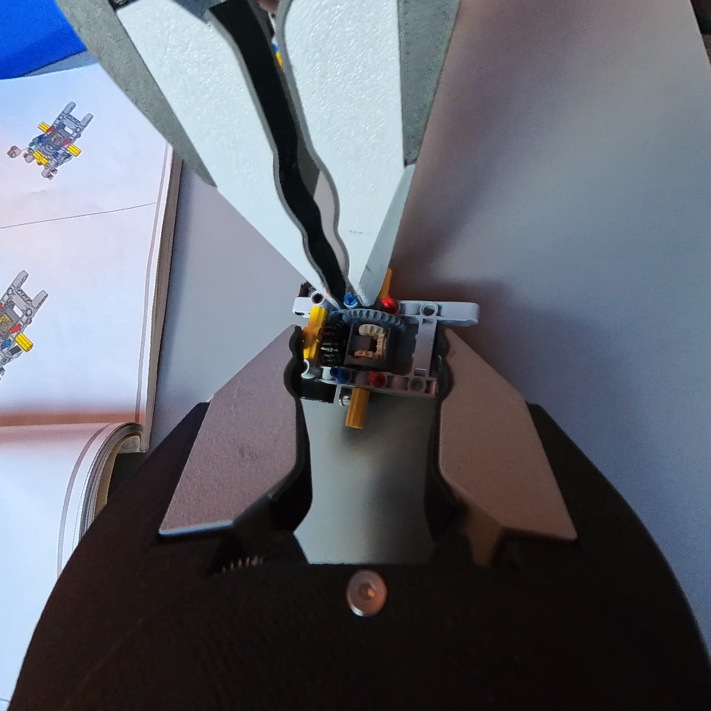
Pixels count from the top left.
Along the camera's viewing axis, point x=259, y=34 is 85 mm out.
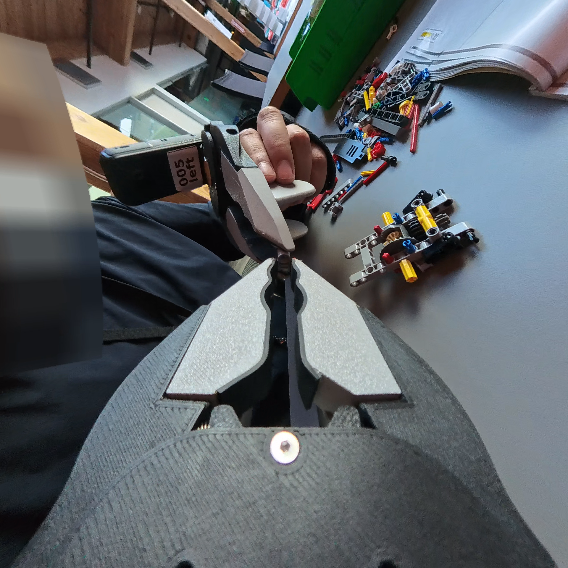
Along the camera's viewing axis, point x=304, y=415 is 224 mm out.
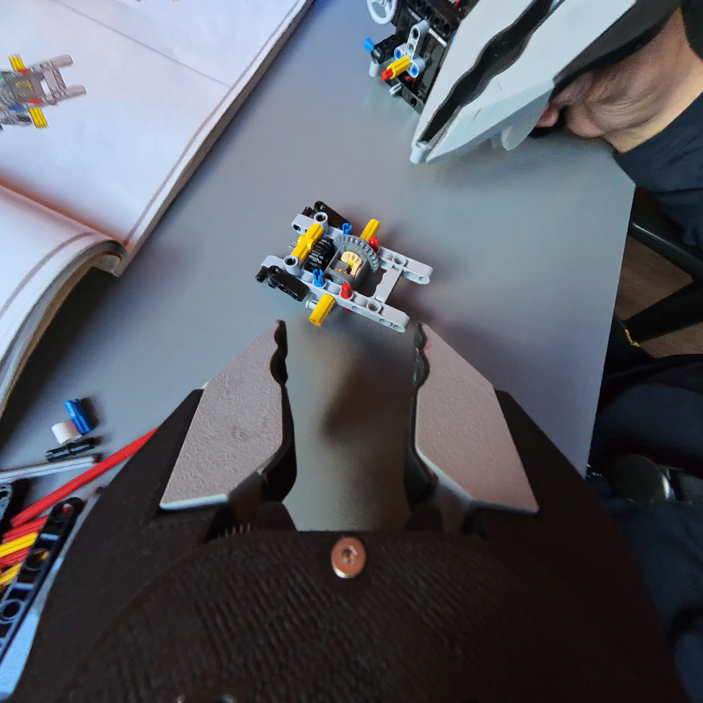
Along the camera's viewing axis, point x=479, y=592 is 46 mm out.
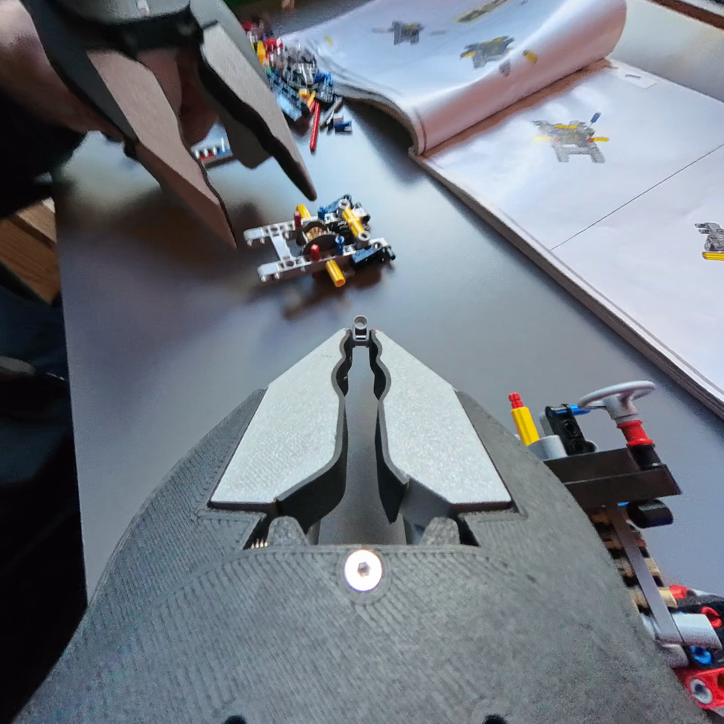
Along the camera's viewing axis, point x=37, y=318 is 246 mm out.
